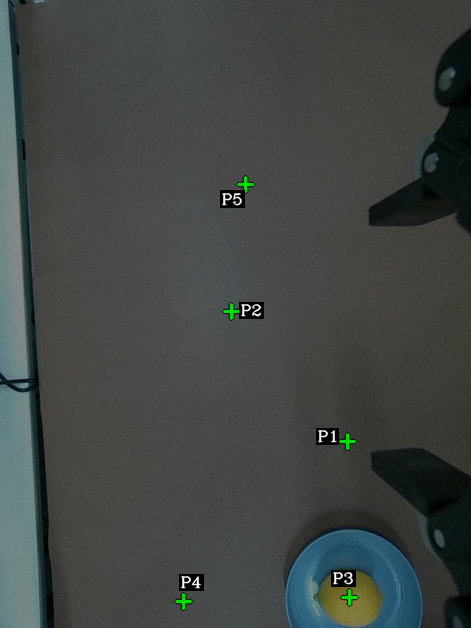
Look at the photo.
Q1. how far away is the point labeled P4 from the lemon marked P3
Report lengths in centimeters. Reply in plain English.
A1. Around 25.7 cm, point to point.

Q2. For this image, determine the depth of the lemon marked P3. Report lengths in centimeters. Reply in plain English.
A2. I'd say 51.5 cm.

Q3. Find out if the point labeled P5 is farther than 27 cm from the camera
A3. yes

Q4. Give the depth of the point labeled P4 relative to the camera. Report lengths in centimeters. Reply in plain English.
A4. About 58.6 cm.

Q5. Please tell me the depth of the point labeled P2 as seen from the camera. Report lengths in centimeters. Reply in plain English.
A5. That's 61.8 cm.

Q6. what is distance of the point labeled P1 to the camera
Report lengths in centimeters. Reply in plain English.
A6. It's roughly 59.8 cm from the lens.

